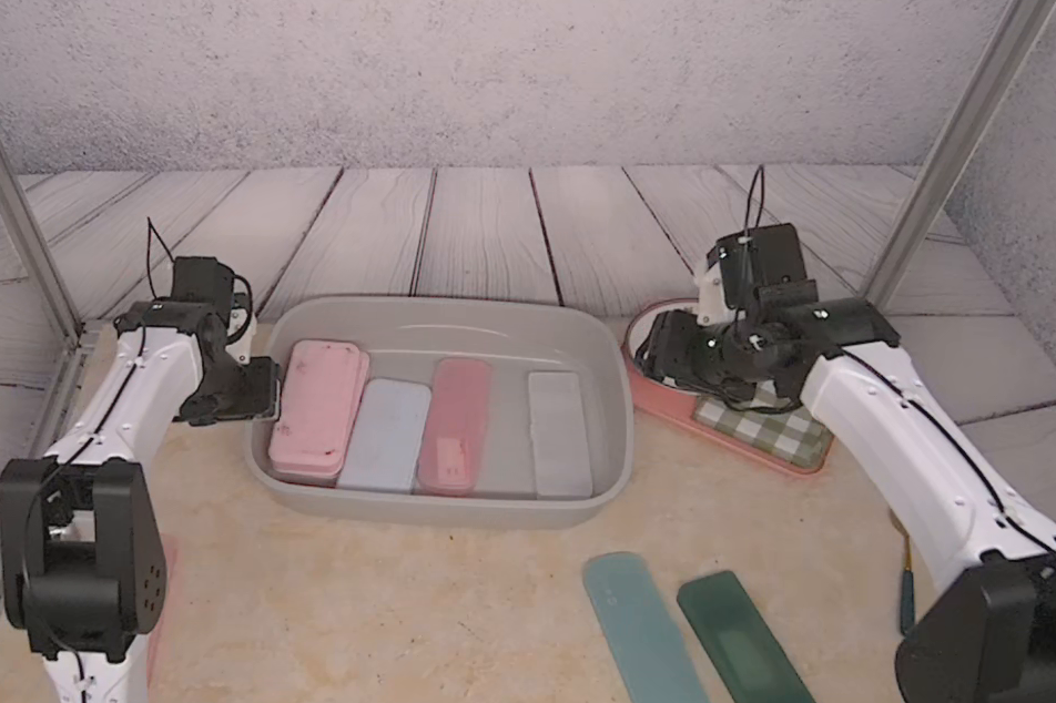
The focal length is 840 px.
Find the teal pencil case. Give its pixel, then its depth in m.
(662, 676), 0.894 m
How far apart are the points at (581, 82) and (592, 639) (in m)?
0.641
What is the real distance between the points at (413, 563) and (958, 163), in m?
0.830
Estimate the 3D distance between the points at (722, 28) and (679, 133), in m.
0.138
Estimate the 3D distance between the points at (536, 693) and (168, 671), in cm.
39.5
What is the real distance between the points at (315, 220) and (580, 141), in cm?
36.3
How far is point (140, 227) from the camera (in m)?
1.152
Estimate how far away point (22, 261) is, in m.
1.138
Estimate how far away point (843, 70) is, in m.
0.978
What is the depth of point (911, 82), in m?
0.987
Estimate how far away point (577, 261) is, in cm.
119.0
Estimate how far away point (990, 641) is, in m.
0.460
